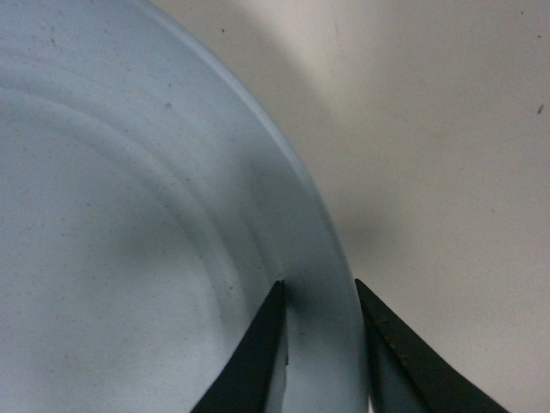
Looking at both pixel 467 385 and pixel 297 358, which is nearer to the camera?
pixel 467 385

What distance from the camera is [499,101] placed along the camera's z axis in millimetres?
90

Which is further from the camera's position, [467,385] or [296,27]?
[296,27]

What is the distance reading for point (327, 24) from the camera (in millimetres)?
89

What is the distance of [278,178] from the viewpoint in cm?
9.3

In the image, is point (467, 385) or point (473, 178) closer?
point (467, 385)

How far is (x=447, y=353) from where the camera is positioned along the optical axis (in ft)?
0.33

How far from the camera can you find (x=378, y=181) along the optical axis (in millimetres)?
95

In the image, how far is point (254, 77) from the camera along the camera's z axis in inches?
3.54

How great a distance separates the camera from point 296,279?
0.10 meters

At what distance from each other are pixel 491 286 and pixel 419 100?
0.06 meters

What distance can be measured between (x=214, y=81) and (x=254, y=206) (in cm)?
3.4

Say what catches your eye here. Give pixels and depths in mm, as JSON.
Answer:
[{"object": "light blue plate", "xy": [129, 214], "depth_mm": 100}]

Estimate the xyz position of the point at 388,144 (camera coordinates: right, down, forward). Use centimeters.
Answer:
(3.1, -1.8, 9.3)

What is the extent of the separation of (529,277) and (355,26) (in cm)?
8.6

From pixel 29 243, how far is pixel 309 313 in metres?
0.09

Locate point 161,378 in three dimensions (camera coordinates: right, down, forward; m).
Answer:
(-0.036, 0.053, 0.107)

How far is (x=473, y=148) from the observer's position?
0.304ft
